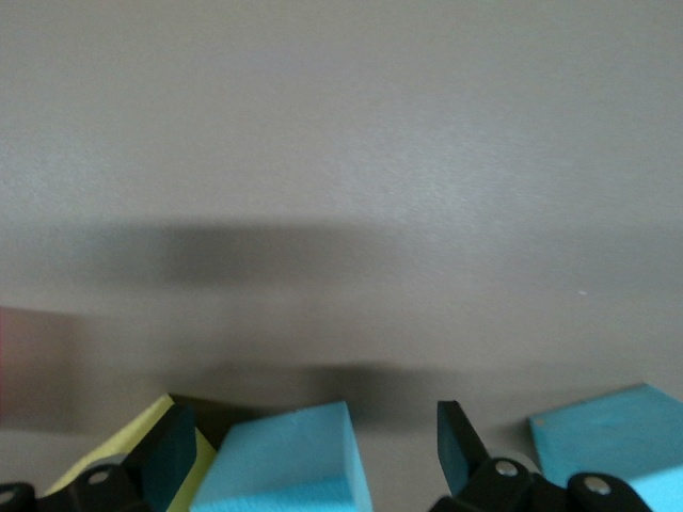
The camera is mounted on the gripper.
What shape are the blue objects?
Blocky, like cubes
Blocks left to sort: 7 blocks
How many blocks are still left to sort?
There are 7 blocks left to sort.
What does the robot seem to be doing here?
It seems to be picking up or moving coloured blocks on a pale surface.
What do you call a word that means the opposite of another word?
An antonym
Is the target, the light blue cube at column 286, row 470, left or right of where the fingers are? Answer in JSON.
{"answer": "left"}
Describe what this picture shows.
A close view of a pale, slightly shiny surface with blue and yellow blocks and two black gripper fingers along the bottom edge, and a bit of something red at the left.
